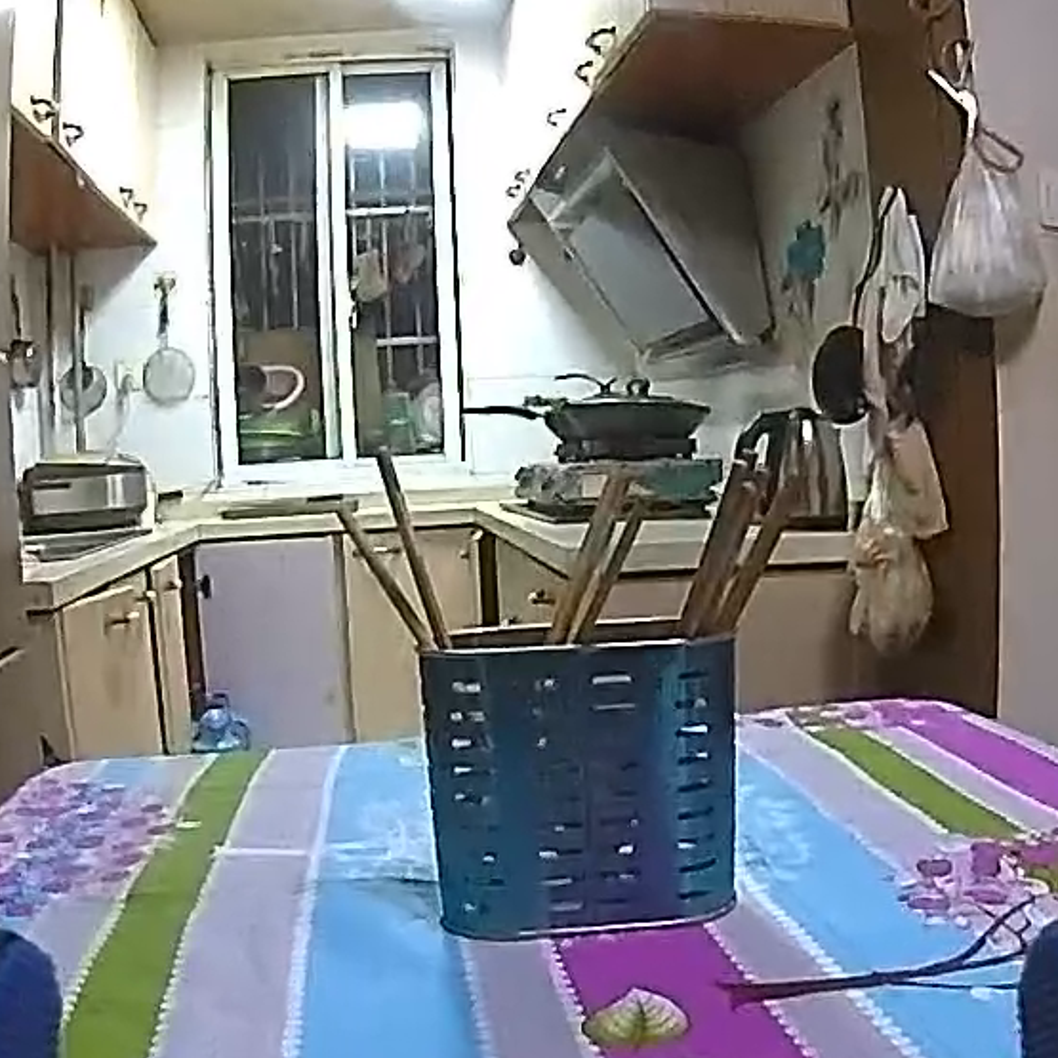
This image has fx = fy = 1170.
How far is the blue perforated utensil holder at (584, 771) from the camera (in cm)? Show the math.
Physical size ≈ 14.5 cm
Opposite edges: (430, 786), (735, 778)
Size in the image = √((735 − 430)² + (786 − 778)²) = 305 px
Depth = focal length × physical size / size in the image = 1170 × 14.5 / 305 = 55.6 cm
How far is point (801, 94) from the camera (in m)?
2.08
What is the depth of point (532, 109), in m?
2.86
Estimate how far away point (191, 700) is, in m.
2.83
